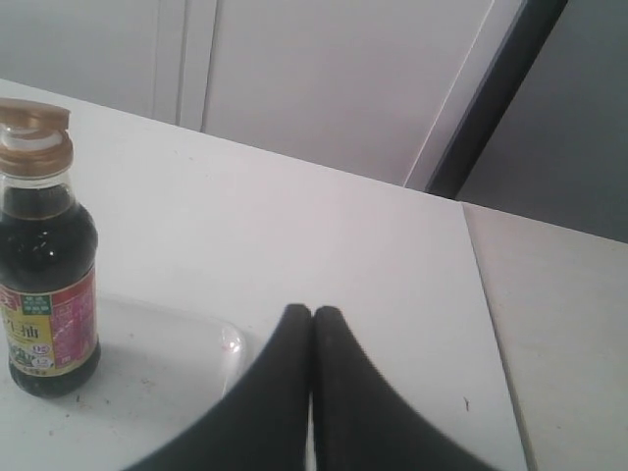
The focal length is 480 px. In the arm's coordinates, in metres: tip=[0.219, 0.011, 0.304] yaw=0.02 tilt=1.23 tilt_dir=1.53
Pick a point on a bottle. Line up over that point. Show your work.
Bottle: at (44, 285)
Going straight down, the gripper lands: below the picture
Error right in the picture ≈ -0.139 m
Error up in the picture ≈ 0.137 m
Picture right, in the arm's axes = (cos(yaw), sin(yaw)) = (cos(0.02), sin(0.02)) = (1.000, 0.020)
Picture up, in the arm's axes = (-sin(yaw), cos(yaw)) = (-0.020, 1.000)
Move = error right · picture right + error up · picture up = -0.139 · (1.000, 0.020) + 0.137 · (-0.020, 1.000) = (-0.142, 0.134) m
Target = tip + move = (0.219, 0.011) + (-0.142, 0.134) = (0.077, 0.145) m
Length of the move = √((-0.142)² + 0.134²) = 0.195 m
Lined up before the move (within 0.02 m)? 0.195 ≥ 0.02, so no
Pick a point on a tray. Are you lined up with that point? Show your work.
Tray: at (187, 343)
Going straight down, the gripper lands: below the picture
Error right in the picture ≈ -0.056 m
Error up in the picture ≈ 0.201 m
Picture right, in the arm's axes = (cos(yaw), sin(yaw)) = (cos(0.02), sin(0.02)) = (1.000, 0.020)
Picture up, in the arm's axes = (-sin(yaw), cos(yaw)) = (-0.020, 1.000)
Move = error right · picture right + error up · picture up = -0.056 · (1.000, 0.020) + 0.201 · (-0.020, 1.000) = (-0.060, 0.200) m
Target = tip + move = (0.219, 0.011) + (-0.060, 0.200) = (0.159, 0.211) m
Length of the move = √((-0.060)² + 0.200²) = 0.209 m
Lined up (within 0.02 m)? 0.209 ≥ 0.02, so no
